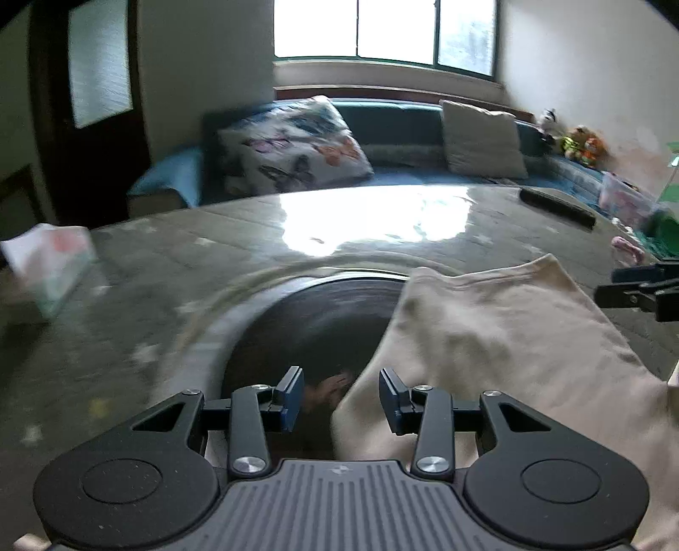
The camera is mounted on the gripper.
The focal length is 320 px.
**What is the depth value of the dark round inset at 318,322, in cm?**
25.3 centimetres

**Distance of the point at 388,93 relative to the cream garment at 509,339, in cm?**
221.5 centimetres

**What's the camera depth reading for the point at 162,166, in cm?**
111.8 centimetres

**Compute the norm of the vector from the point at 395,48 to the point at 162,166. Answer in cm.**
214.3 centimetres

